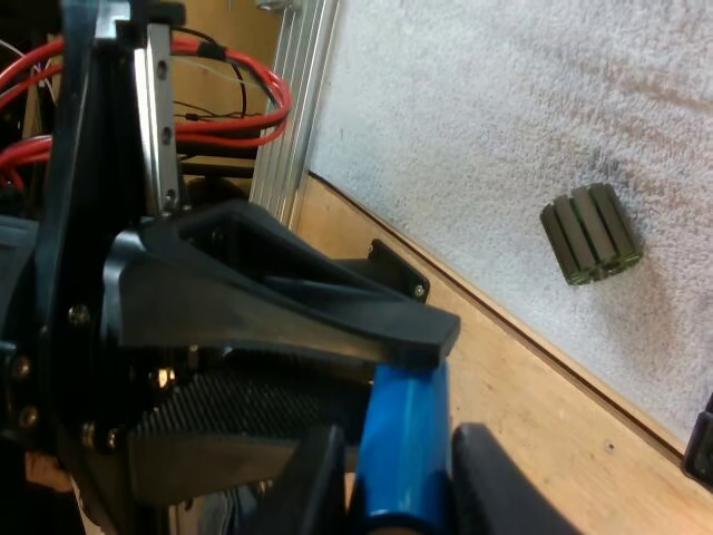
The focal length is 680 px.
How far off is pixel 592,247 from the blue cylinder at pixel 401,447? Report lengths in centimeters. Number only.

25.6

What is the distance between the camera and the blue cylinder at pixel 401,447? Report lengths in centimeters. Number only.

11.1

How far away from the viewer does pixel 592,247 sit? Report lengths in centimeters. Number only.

34.0

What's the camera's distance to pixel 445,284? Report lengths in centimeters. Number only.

48.4

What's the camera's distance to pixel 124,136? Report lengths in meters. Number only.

0.167

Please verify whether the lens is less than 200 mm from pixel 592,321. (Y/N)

N.

